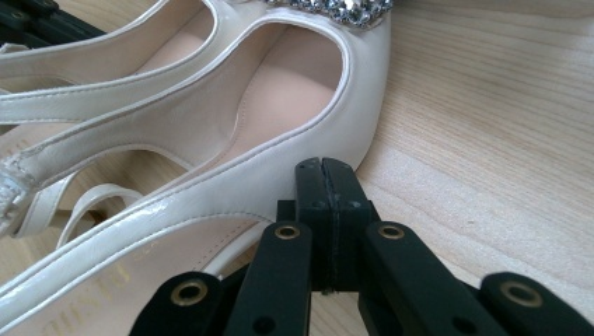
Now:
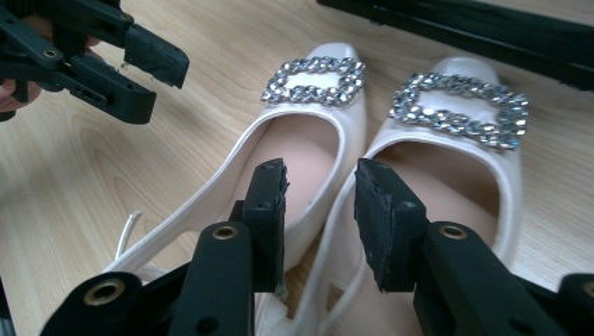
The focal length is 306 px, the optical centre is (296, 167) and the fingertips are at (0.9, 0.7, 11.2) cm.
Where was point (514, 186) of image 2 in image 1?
[360, 64]
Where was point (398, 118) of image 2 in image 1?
[264, 0]
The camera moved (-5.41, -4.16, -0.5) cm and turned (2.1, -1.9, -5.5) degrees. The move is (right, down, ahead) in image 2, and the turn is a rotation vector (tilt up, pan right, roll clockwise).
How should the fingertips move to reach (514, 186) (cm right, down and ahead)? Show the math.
In image 1: (360, 64)
Lens distortion: small
Corrected for the turn = (360, 64) rotated by (-2.1, 1.9, 5.5) degrees = (379, 83)
Disparity in x = 379 - 514 = -135 px
Pixels from centre = 379 - 296 = 83 px
Depth = (focal length * move right - pixels from centre * move ahead) / disparity = (306 * (-5.41) - 83 * (-0.5)) / (-135) = (-1655.46 - (-41.5)) / (-135) = -1613.96 / (-135) = 12.0 cm
Right of the camera ≈ 8.7 cm
Down from the camera ≈ 0.8 cm
From the fingertips = (right, down, depth) - fingertips = (8.7, 0.8, 12.0) - (0.9, 0.7, 11.2) = (7.8, 0.1, 0.8) cm
If I closed now, would that point be between the fingertips? no
